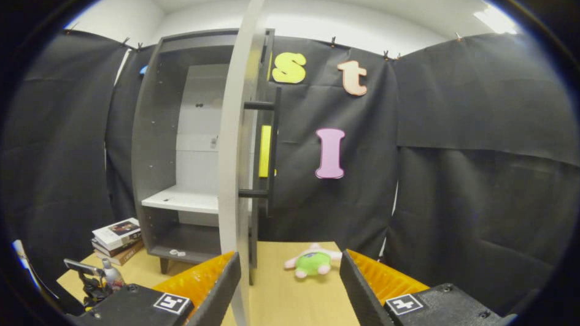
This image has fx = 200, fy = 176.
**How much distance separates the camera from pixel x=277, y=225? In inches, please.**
Close to 34.5 inches.

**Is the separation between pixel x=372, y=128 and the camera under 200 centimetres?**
yes

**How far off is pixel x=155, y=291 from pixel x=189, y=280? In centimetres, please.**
Just about 2.9 centimetres.

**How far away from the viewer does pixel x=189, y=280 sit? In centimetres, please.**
8.4 centimetres, roughly.

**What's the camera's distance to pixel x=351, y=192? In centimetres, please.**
It's roughly 88.4 centimetres from the lens.

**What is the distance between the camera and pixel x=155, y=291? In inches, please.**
2.2 inches from the camera.

